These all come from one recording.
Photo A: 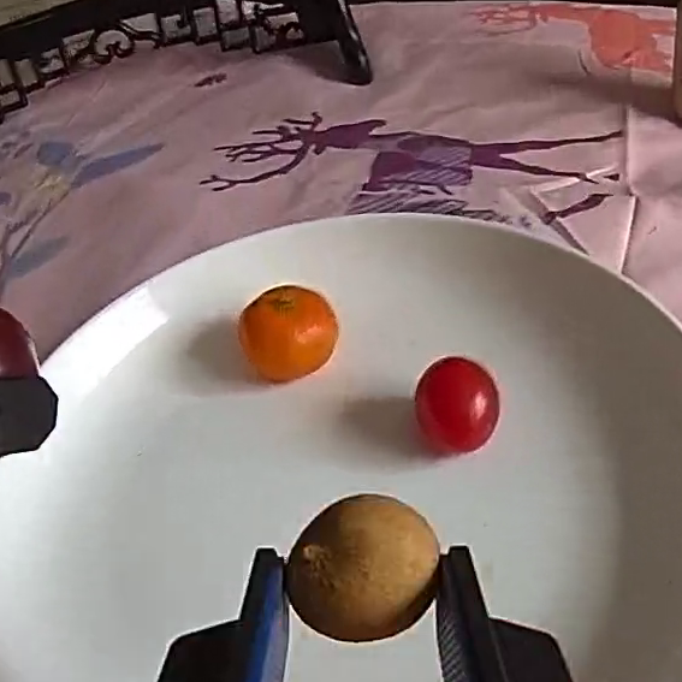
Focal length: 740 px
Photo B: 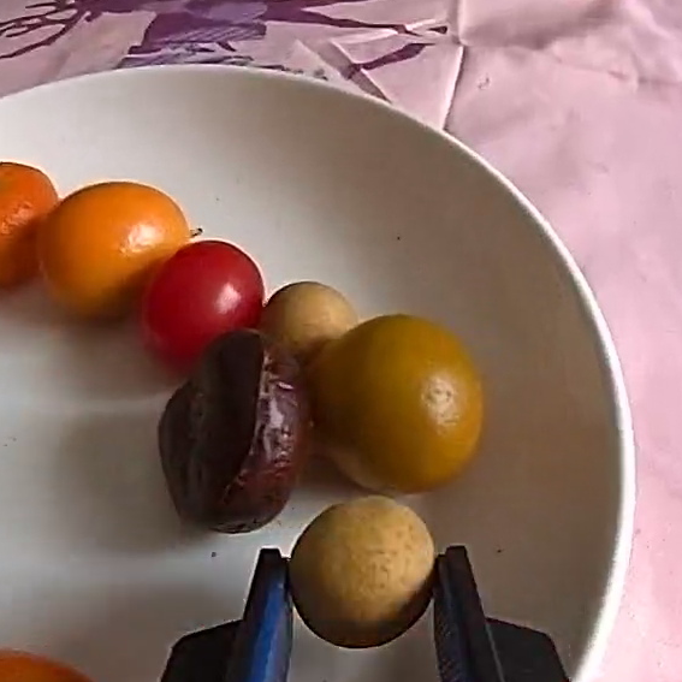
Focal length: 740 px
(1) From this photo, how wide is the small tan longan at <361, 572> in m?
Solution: About 0.023 m
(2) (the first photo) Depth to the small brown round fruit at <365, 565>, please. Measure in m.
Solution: About 0.116 m
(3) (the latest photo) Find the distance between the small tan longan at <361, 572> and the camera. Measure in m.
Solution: About 0.111 m
